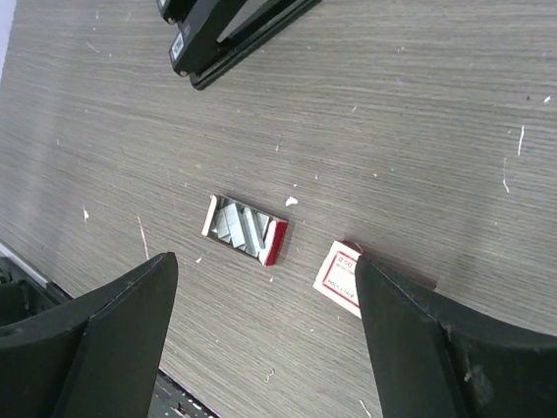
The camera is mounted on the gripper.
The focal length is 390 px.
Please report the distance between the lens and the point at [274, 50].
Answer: Approx. 31.9 cm.
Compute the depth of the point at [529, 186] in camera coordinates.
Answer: Approx. 21.7 cm.
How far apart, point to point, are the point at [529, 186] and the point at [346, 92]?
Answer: Approx. 13.2 cm.
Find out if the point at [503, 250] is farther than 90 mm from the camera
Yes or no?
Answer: Yes.
